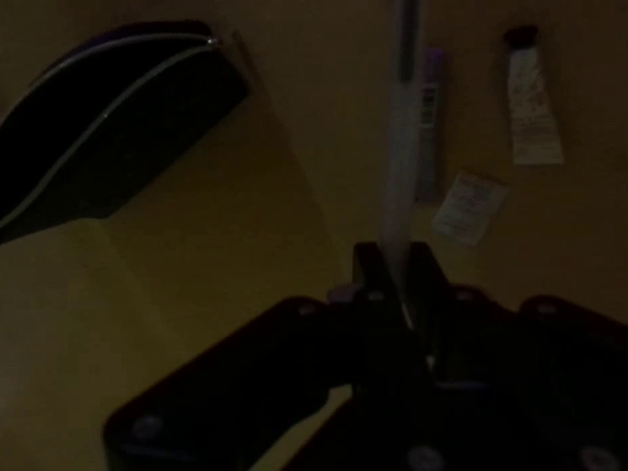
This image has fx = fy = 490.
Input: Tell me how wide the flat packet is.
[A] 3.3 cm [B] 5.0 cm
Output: A
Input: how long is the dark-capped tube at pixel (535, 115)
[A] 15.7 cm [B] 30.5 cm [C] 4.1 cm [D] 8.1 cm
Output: D
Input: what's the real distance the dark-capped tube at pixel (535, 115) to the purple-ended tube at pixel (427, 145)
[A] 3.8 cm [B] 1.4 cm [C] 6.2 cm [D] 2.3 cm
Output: C
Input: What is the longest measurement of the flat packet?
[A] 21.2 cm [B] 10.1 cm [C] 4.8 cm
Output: C
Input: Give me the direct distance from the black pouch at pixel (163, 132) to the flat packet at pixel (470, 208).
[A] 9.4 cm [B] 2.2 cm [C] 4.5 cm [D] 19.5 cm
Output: D
